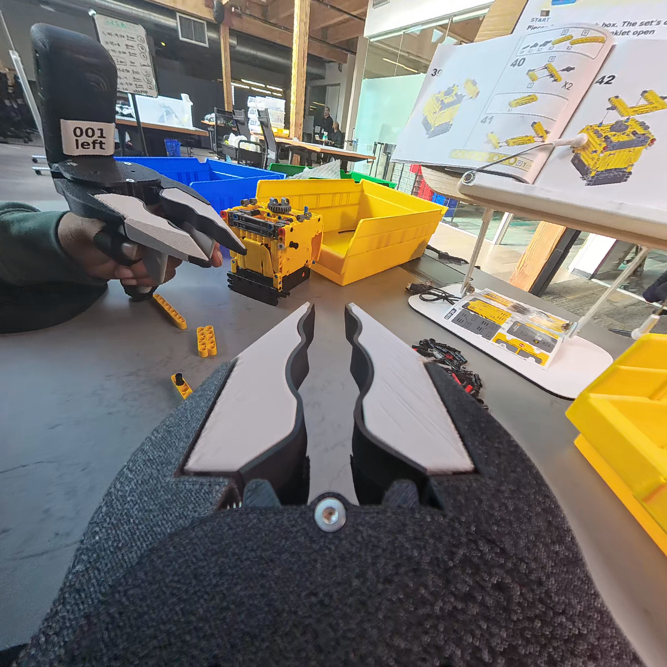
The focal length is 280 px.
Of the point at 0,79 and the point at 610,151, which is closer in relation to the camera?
the point at 610,151

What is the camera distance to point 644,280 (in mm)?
2875

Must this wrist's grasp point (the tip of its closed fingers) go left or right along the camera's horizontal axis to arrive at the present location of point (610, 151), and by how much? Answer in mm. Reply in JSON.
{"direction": "right", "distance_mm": 241}

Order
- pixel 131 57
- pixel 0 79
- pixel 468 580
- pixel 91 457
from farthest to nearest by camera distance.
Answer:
pixel 0 79, pixel 131 57, pixel 91 457, pixel 468 580

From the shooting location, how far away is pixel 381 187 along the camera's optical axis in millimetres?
603

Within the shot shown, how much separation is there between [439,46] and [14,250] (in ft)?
1.632

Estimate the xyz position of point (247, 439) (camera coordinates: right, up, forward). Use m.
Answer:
(-0.021, -0.026, 0.069)

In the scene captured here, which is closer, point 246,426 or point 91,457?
point 246,426

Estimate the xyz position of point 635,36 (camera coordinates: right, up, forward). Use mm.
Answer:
(262, 258, 243)

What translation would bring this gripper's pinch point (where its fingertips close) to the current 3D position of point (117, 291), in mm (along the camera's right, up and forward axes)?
(-256, 36, 179)

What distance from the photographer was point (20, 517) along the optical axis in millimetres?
143

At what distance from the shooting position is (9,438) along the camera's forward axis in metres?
0.175

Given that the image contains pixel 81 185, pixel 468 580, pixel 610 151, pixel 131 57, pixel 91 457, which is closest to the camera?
pixel 468 580

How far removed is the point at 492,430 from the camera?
72 mm

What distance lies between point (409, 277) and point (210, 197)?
1.141ft

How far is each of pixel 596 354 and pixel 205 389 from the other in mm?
455

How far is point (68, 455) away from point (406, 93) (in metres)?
6.263

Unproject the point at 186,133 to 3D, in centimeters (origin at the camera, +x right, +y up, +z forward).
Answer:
(-120.6, 163.8, 228.9)

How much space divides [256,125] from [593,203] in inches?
228.32

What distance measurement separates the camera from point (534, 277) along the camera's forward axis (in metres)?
2.239

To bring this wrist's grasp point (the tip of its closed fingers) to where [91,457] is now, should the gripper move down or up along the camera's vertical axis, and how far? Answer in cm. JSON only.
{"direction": "down", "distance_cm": 9.1}

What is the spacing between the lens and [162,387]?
22.3cm

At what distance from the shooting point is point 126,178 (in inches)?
9.41

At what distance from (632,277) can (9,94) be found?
793.0cm

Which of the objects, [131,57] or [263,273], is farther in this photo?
[131,57]

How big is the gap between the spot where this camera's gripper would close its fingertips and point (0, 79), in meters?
6.412

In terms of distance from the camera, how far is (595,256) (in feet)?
9.727
